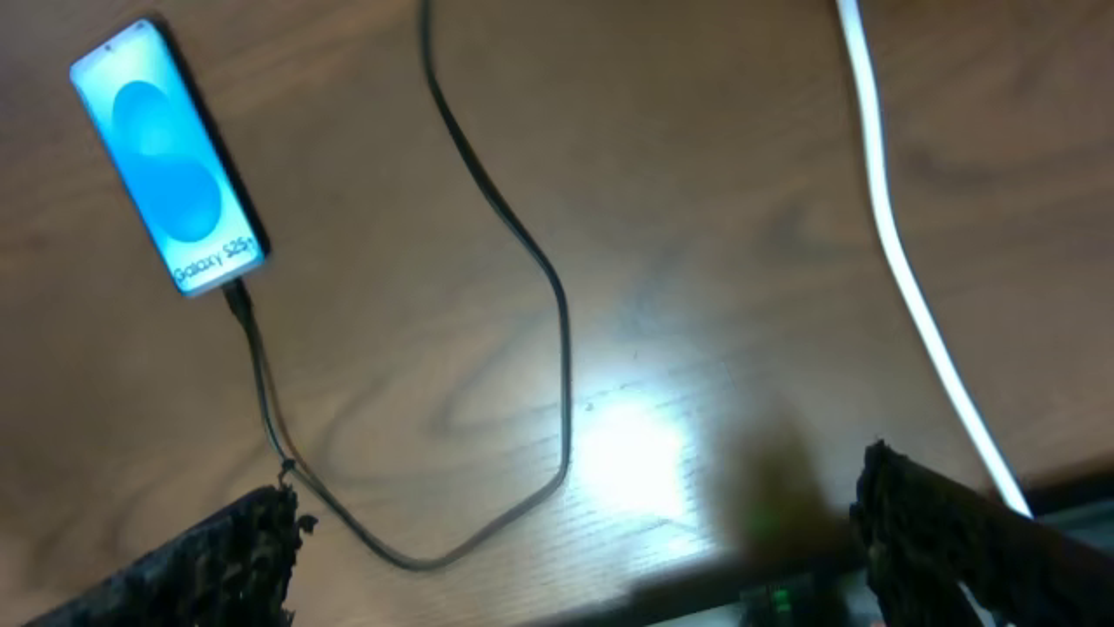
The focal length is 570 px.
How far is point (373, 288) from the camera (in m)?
0.35
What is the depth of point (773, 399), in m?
0.33
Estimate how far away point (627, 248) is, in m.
0.32
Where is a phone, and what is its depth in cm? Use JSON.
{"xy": [133, 86], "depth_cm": 34.2}
